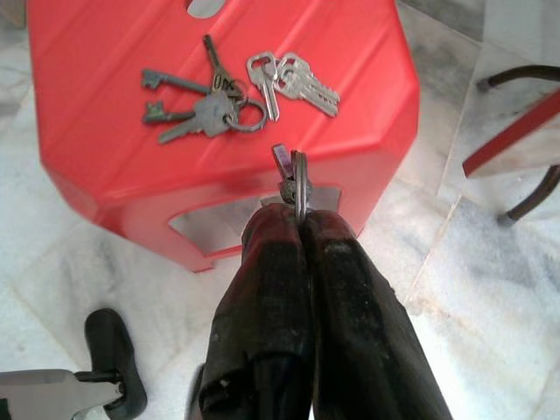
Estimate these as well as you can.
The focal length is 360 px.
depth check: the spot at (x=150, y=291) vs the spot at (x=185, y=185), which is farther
spot at (x=150, y=291)
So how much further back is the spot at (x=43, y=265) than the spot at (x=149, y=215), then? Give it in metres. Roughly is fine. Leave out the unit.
0.40
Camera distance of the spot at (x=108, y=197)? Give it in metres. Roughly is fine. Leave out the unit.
0.23
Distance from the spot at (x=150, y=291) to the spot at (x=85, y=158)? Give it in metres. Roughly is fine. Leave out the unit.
0.47
